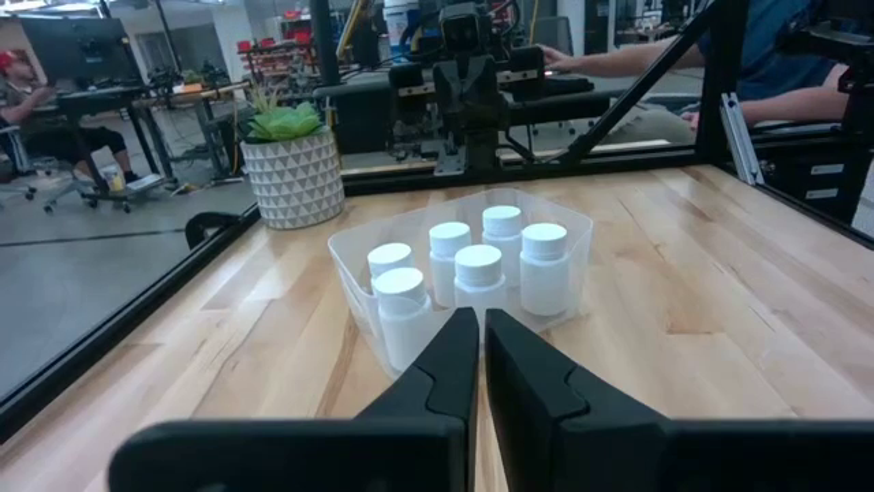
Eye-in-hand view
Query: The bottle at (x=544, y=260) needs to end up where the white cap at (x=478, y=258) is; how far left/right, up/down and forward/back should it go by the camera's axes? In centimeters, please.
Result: left by 5.2 centimetres; up by 0.1 centimetres; back by 1.3 centimetres
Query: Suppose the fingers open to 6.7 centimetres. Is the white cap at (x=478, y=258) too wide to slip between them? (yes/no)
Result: no
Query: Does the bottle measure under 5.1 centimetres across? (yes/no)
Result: yes
